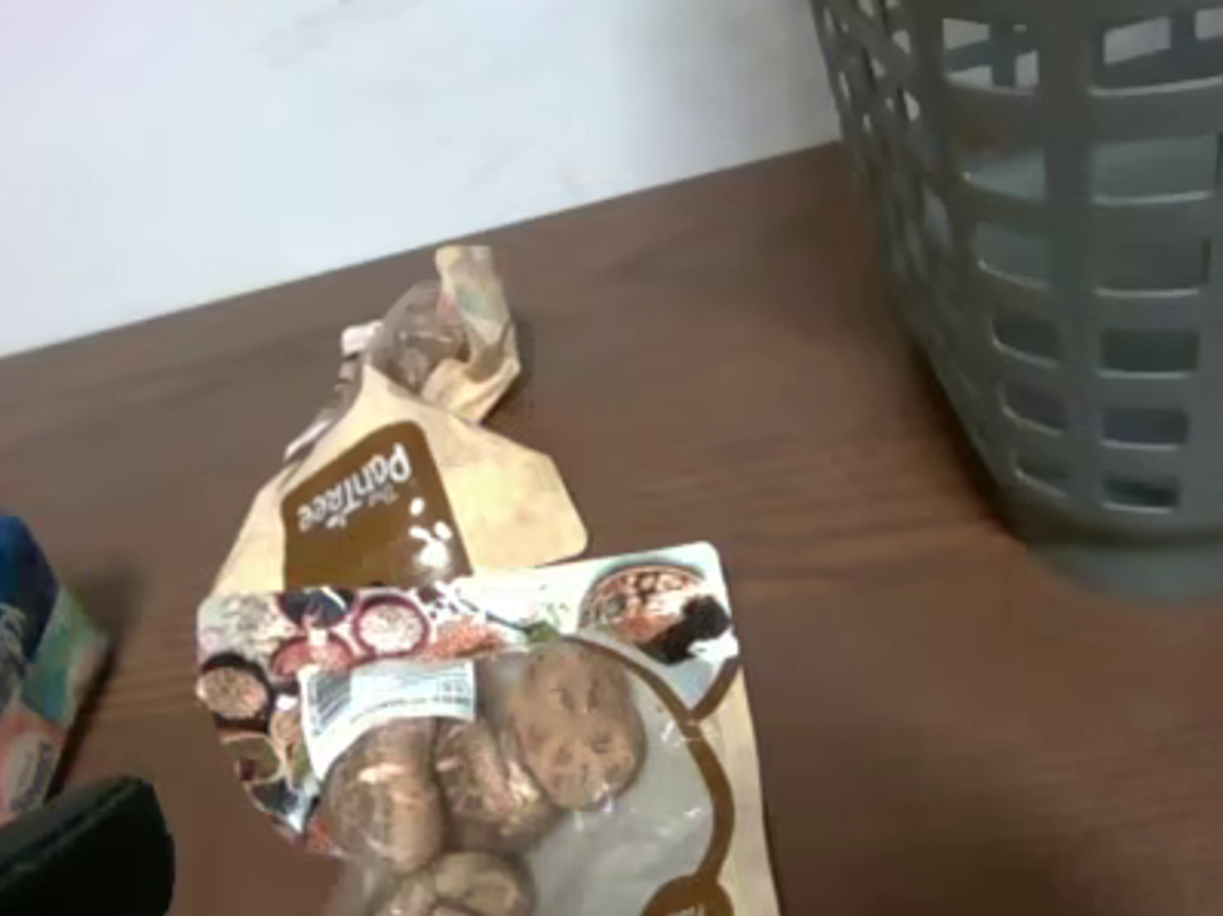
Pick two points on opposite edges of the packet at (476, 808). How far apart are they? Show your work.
Real size ≈ 12.8 cm
Opposite edges: (276, 825), (757, 785)
Apparent size = √((757 − 276)² + (825 − 785)²) = 483 px
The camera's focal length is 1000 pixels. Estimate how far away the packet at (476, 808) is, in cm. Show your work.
Depth = focal length × real size / apparent size = 1000 × 12.8 / 483 = 26.5 cm
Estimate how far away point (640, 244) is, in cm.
55.6
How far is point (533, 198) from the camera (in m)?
0.62
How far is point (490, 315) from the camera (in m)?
0.45
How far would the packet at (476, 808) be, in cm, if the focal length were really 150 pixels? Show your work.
Depth = focal length × real size / apparent size = 150 × 12.8 / 483 = 4.0 cm
